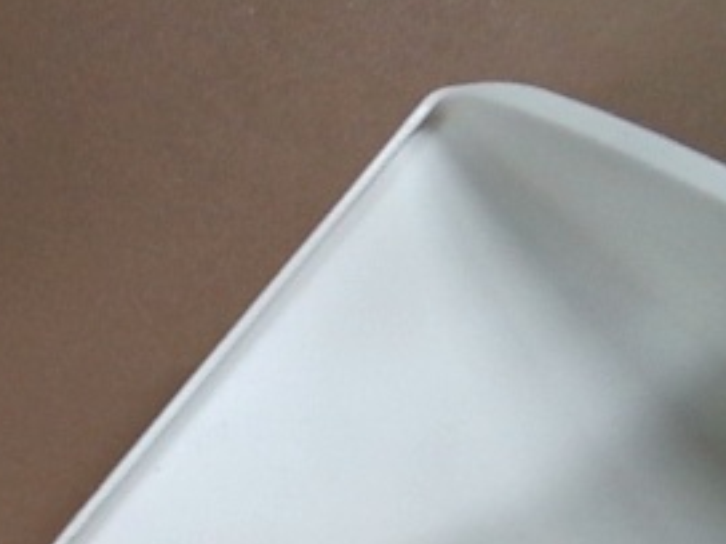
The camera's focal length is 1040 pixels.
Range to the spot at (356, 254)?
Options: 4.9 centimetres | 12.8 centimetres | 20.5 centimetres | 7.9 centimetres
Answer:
20.5 centimetres
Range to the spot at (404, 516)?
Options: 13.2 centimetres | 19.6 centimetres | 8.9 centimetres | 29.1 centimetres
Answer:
19.6 centimetres
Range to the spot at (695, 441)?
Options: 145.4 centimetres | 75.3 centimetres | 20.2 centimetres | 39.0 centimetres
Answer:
20.2 centimetres
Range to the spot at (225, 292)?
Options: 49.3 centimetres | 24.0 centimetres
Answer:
24.0 centimetres
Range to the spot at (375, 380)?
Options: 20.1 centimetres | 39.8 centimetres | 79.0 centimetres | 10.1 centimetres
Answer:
20.1 centimetres
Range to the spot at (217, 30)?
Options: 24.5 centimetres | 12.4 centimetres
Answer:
24.5 centimetres
